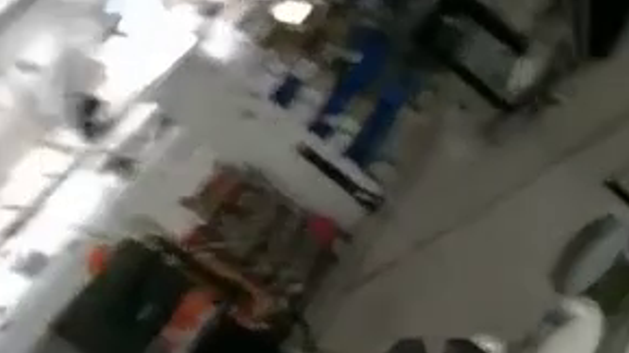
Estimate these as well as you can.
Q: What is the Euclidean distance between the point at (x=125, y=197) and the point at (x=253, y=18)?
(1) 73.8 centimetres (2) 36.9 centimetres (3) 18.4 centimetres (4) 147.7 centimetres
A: (4) 147.7 centimetres
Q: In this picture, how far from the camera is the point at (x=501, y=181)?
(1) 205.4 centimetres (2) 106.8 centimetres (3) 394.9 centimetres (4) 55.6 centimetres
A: (3) 394.9 centimetres
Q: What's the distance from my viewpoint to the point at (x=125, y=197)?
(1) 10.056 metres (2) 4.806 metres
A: (2) 4.806 metres
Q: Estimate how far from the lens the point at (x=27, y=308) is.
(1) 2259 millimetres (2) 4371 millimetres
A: (2) 4371 millimetres
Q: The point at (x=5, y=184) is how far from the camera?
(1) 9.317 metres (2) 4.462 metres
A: (2) 4.462 metres
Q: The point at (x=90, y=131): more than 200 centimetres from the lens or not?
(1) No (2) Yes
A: (2) Yes
